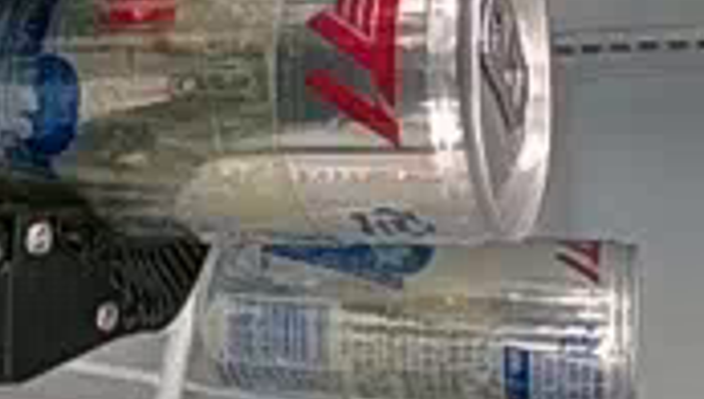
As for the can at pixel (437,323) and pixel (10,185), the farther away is the can at pixel (437,323).
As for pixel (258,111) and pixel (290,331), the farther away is pixel (290,331).
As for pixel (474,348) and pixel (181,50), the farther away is pixel (474,348).
